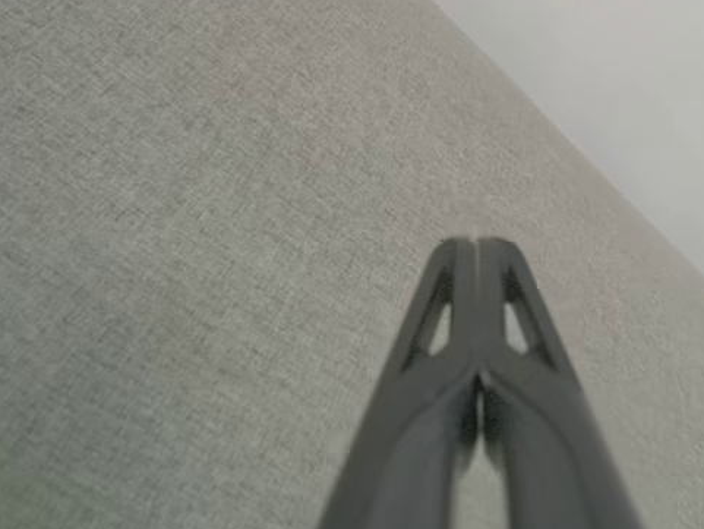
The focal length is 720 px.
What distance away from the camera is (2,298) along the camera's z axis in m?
0.18

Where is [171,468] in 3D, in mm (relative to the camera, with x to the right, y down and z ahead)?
(-41, 46, 187)

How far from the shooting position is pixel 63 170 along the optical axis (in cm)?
20.1

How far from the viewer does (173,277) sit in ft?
0.68

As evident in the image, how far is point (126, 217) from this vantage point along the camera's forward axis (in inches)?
8.09

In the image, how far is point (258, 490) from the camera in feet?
0.65

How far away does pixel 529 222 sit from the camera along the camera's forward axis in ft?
1.08

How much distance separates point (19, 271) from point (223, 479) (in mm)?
69

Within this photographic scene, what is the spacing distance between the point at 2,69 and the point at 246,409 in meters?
0.11

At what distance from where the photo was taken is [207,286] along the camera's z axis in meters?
0.21

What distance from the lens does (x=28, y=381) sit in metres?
0.17

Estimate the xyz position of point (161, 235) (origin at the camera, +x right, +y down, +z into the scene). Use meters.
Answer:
(-0.052, -0.009, 0.211)

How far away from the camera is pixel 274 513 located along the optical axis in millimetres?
197

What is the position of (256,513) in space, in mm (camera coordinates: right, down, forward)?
(-23, 60, 194)
